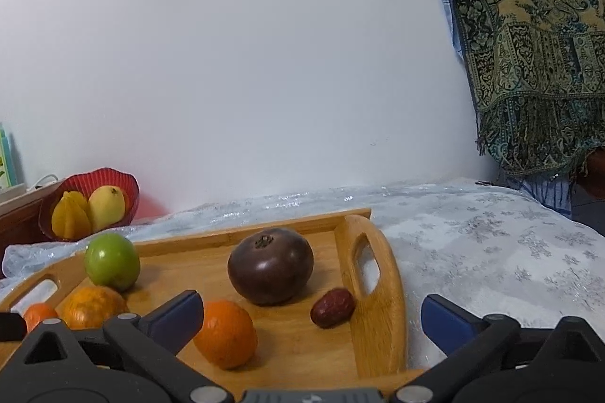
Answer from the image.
[request] Using clock directions with 12 straight ahead, is the patterned shawl nearer 9 o'clock or 3 o'clock for someone in front of the camera facing it?
[reply] 9 o'clock.
[request] Interpolating halfway from the red date toward the patterned shawl, is the new point to the right or left of where you started?
[reply] Right.
[request] If x increases rightward in the image, is the image x of the red date minus the image x of the small orange fruit located at (x=226, y=340) positive or negative?
[reply] Positive.
[request] Which of the small orange fruit located at (x=226, y=340) or the patterned shawl leaves more empty space between itself and the top of the image?
[reply] The small orange fruit.
